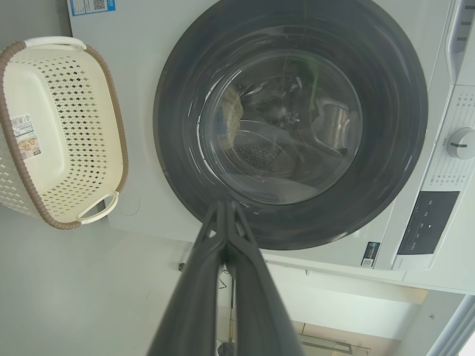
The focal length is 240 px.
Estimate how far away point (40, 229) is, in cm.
48.4
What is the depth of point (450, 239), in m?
0.493
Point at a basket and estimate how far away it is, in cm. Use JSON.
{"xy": [33, 93], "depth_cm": 43.7}
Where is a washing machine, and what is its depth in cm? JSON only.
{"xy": [310, 105], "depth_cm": 45.8}
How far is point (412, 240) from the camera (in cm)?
49.4
